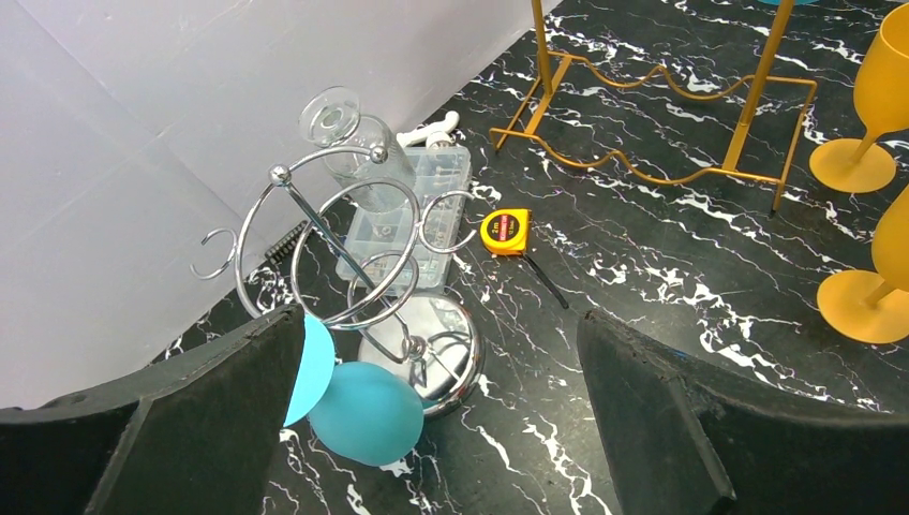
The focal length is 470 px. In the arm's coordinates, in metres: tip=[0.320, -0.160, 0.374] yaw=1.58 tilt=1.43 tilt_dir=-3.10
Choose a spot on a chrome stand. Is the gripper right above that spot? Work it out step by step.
Chrome stand: at (425, 346)
Spot straight below the gripper: (537, 466)
Gap right in the picture ≈ -0.110 m
Gap up in the picture ≈ 0.126 m
Picture right, in the arm's axes = (cos(yaw), sin(yaw)) = (cos(1.58), sin(1.58)) = (-0.009, 1.000)
Picture up, in the arm's axes = (-sin(yaw), cos(yaw)) = (-1.000, -0.009)
Move = gap right * picture right + gap up * picture up = -0.110 * (-0.009, 1.000) + 0.126 * (-1.000, -0.009) = (-0.125, -0.111) m
Target = tip + move = (0.320, -0.160) + (-0.125, -0.111) = (0.195, -0.271) m
Length of the move = sqrt((-0.125)^2 + (-0.111)^2) = 0.167 m
Lined up (within 0.02 m)? 0.167 >= 0.02, so no
